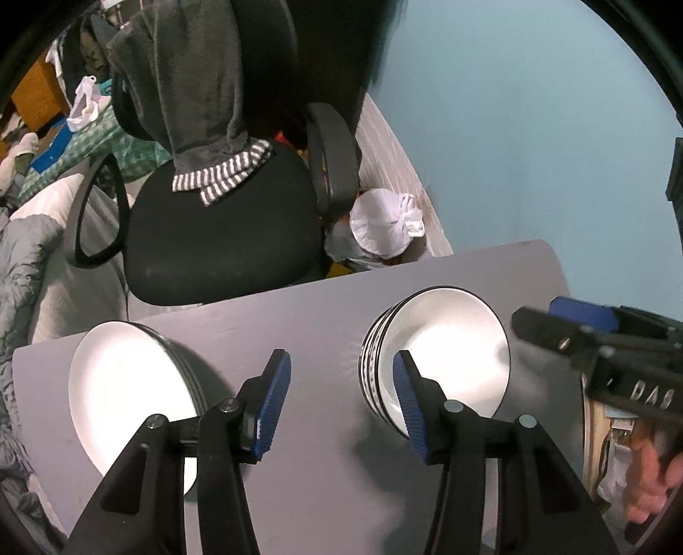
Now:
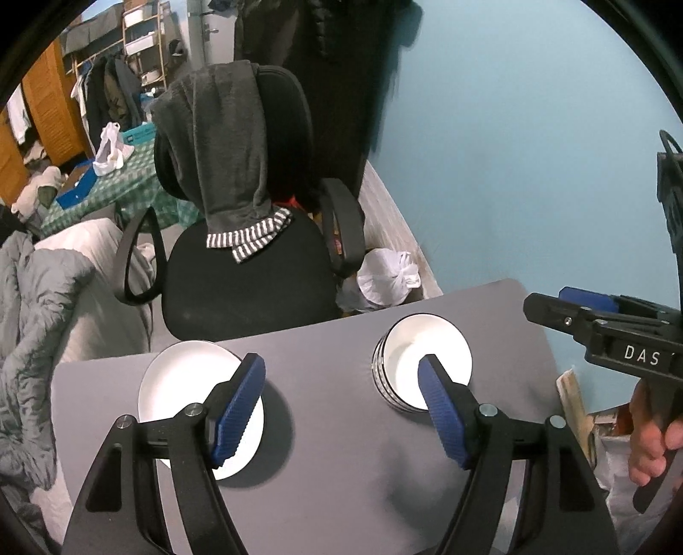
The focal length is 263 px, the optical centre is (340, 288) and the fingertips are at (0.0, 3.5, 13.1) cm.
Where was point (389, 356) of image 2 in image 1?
[393, 339]
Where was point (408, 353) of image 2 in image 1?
[419, 336]
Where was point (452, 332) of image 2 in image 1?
[480, 311]
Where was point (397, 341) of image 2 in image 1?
[407, 321]
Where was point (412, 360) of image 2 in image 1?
[421, 345]
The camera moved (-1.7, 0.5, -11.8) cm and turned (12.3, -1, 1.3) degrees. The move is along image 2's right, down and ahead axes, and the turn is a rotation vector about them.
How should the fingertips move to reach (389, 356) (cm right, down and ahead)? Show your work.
In image 1: (393, 339)
Lens distortion: small
Corrected for the turn = (393, 339) rotated by (-12.3, 1, -1.3) degrees = (404, 400)
Disparity in y = 400 - 356 = 44 px
Pixels from centre = 400 - 288 = 112 px
Depth = (focal length · move down - pixels from centre · move ahead) / disparity = (263 · 0.5 - 112 · (-11.8)) / 44 = (131.5 - (-1321.6)) / 44 = 1453.1 / 44 = 33.0 cm
Right of the camera ≈ 6.5 cm
Down from the camera ≈ 8.9 cm
From the fingertips = (right, down, depth) - fingertips = (6.5, 8.9, 33.0) - (0.0, 3.5, 13.1) = (6.5, 5.4, 19.9) cm
Would closing now pinch that exact spot? no
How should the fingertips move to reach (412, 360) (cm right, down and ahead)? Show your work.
In image 1: (421, 345)
Lens distortion: small
Corrected for the turn = (421, 345) rotated by (-12.3, 1, -1.3) degrees = (434, 406)
Disparity in y = 406 - 360 = 46 px
Pixels from centre = 406 - 288 = 118 px
Depth = (focal length · move down - pixels from centre · move ahead) / disparity = (263 · 0.5 - 118 · (-11.8)) / 46 = (131.5 - (-1392.4)) / 46 = 1523.9 / 46 = 33.1 cm
Right of the camera ≈ 9.6 cm
Down from the camera ≈ 9.6 cm
From the fingertips = (right, down, depth) - fingertips = (9.6, 9.6, 33.1) - (0.0, 3.5, 13.1) = (9.6, 6.1, 20.0) cm
Would closing now pinch that exact spot? no
